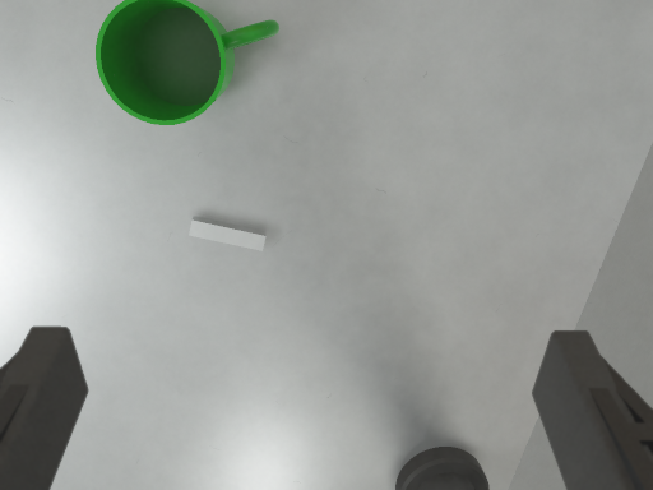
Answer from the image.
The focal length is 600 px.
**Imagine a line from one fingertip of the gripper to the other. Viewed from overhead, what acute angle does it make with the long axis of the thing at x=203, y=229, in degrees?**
Approx. 14°

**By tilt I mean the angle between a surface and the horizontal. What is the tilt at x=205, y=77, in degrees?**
Approx. 0°

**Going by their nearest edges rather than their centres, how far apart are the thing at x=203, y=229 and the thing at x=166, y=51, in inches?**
Approx. 3.4 inches

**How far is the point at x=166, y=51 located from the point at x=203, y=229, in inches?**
Approx. 5.4 inches

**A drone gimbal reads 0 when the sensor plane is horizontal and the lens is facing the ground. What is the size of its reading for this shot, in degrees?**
Approx. 19°

